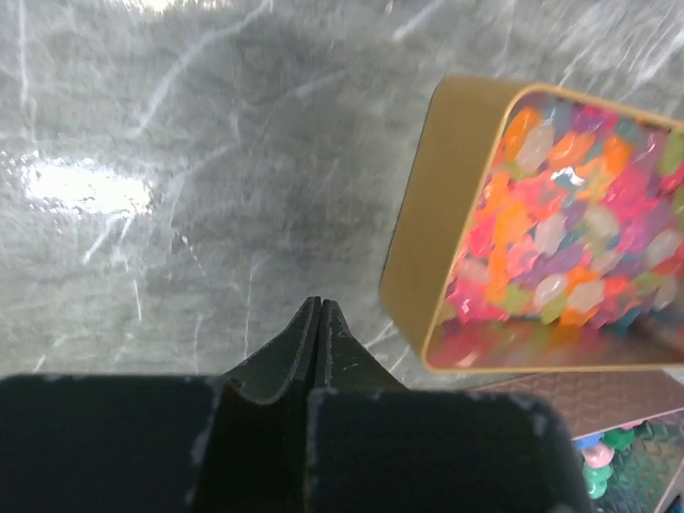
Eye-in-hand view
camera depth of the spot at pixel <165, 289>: 18 cm.
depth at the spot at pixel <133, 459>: 3 cm.
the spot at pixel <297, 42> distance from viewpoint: 15 cm.
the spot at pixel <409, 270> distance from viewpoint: 18 cm.
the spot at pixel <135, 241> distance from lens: 17 cm.
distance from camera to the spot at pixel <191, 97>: 15 cm.
